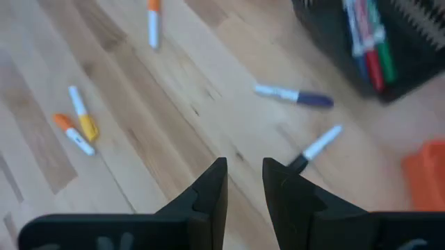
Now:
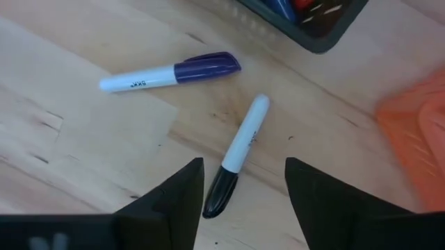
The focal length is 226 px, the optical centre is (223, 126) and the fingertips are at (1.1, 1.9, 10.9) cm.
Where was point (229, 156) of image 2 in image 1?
[309, 149]
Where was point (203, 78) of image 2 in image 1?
[311, 106]
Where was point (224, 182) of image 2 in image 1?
[301, 163]
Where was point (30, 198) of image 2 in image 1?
[181, 138]
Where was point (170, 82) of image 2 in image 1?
[292, 100]
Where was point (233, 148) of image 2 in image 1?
[312, 147]
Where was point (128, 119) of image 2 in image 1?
[258, 110]
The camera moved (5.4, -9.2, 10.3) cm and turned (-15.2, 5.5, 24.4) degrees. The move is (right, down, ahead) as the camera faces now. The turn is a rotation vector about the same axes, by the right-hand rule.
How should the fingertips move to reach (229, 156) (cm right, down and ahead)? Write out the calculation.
In image 1: (309, 149)
Lens distortion: small
Corrected for the turn = (309, 149) rotated by (15.2, -5.5, -24.4) degrees = (277, 57)
Parallax in y = 57 − 156 = -99 px
Pixels from centre = 57 − 126 = -69 px
Depth = (focal length × move down − pixels from centre × move ahead) ÷ parallax = (226 × (-9.2) − (-69) × 10.3) ÷ (-99) = (-2079.2 − (-710.7)) ÷ (-99) = -1368.5 ÷ (-99) = 13.8 cm
Right of the camera = (x − centre x) × depth ÷ focal length = (229 − 223) × 13.8 ÷ 226 = 0.4 cm
Down from the camera = (y − centre y) × depth ÷ focal length = (156 − 126) × 13.8 ÷ 226 = 1.8 cm
Offset = (right, down, depth) − fingertips = (0.4, 1.8, 13.8) − (1.1, 1.9, 10.9) = (-0.7, -0.1, 2.9) cm
If I closed now, would that point be between the fingertips? no
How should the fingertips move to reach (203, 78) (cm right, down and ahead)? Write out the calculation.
In image 1: (311, 106)
Lens distortion: small
Corrected for the turn = (311, 106) rotated by (15.2, -5.5, -24.4) degrees = (264, 13)
Parallax in y = 13 − 78 = -65 px
Pixels from centre = 13 − 126 = -113 px
Depth = (focal length × move down − pixels from centre × move ahead) ÷ parallax = (226 × (-9.2) − (-113) × 10.3) ÷ (-65) = (-2079.2 − (-1163.9)) ÷ (-65) = -915.3 ÷ (-65) = 14.1 cm
Right of the camera = (x − centre x) × depth ÷ focal length = (203 − 223) × 14.1 ÷ 226 = -1.2 cm
Down from the camera = (y − centre y) × depth ÷ focal length = (78 − 126) × 14.1 ÷ 226 = -3.0 cm
Offset = (right, down, depth) − fingertips = (-1.2, -3.0, 14.1) − (1.1, 1.9, 10.9) = (-2.3, -4.9, 3.2) cm
If I closed now, would that point be between the fingertips? no
